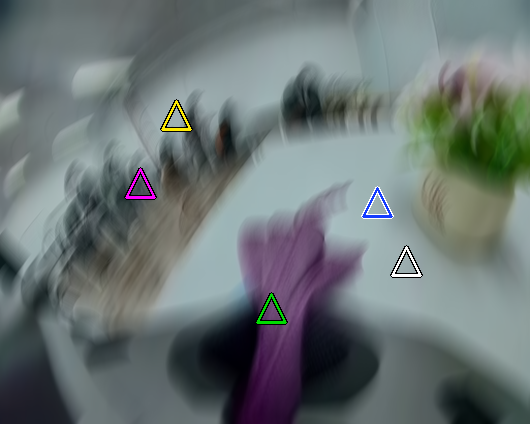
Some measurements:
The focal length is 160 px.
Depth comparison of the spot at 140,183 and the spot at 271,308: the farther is the spot at 140,183.
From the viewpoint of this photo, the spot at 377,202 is 0.19 m away.
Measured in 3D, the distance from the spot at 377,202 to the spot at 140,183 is 5.46 m.
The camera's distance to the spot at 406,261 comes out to 0.11 m.
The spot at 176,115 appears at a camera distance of 3.73 m.
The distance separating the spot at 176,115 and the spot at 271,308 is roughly 5.13 m.
